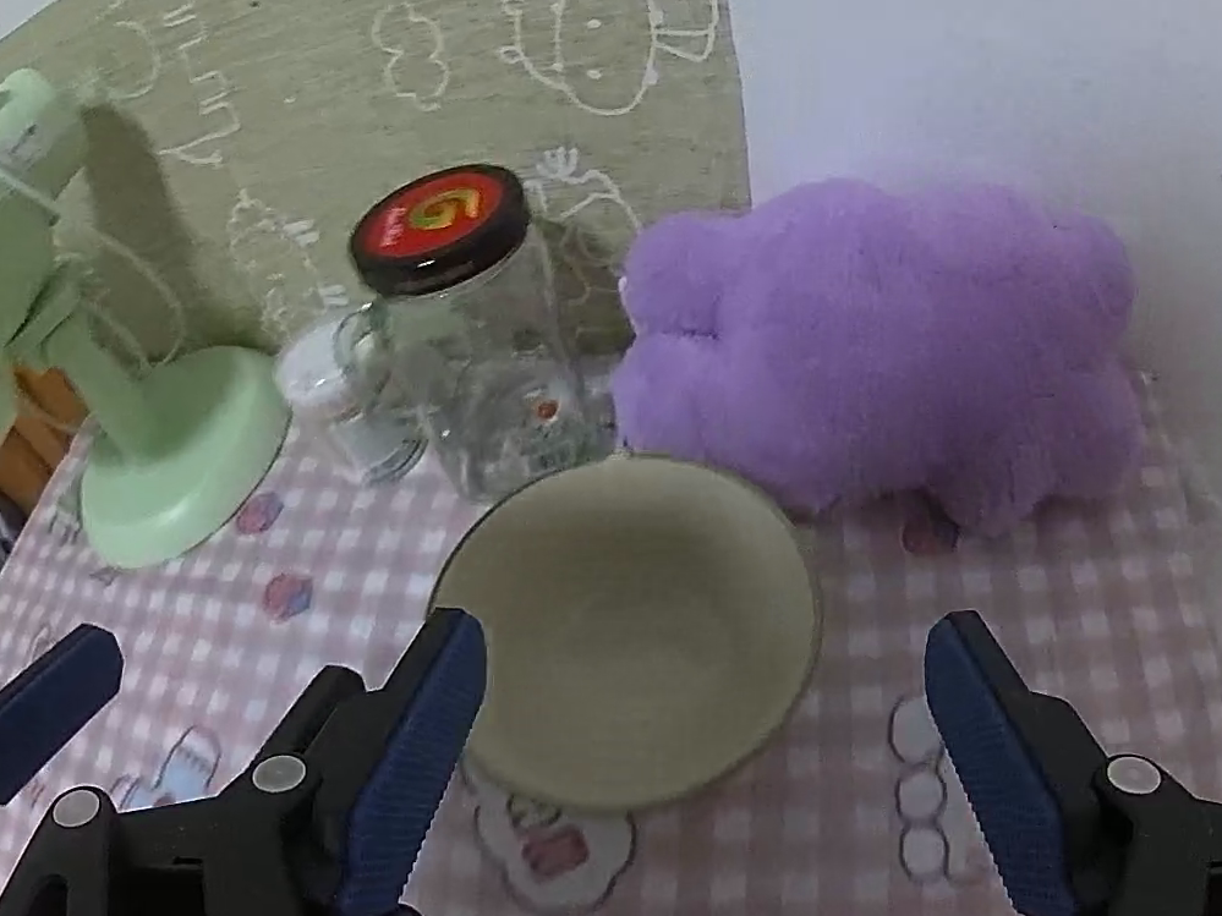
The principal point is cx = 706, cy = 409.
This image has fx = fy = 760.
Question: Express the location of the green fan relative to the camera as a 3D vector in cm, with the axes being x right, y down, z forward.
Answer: -31.2, -0.2, 38.2

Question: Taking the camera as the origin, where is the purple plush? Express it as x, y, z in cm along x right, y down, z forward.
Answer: 4.9, -3.1, 27.5

